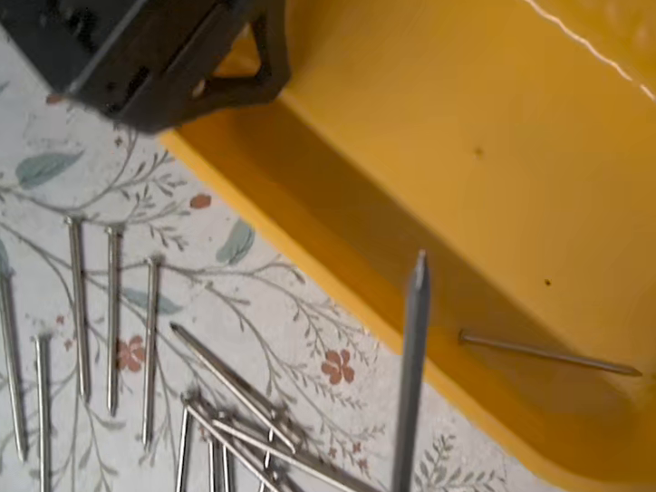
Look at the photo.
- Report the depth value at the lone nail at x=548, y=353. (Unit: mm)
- about 238 mm
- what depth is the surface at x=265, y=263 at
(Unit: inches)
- about 10.5 in
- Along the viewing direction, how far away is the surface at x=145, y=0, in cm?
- about 16.3 cm
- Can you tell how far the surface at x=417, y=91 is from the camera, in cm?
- about 26.7 cm
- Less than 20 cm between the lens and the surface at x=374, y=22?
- no
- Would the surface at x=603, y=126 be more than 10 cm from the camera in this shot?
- yes
